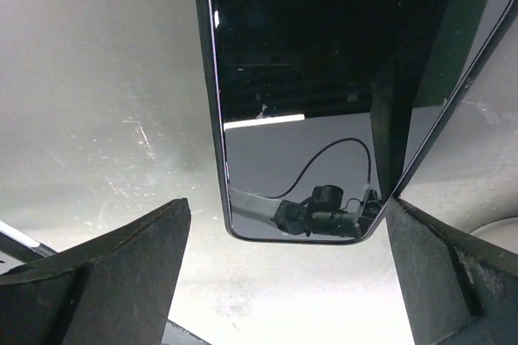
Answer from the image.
Is 2 inches more than the distance from the fingertips to the phone @ (297, 57)? Yes or no?
Answer:
no
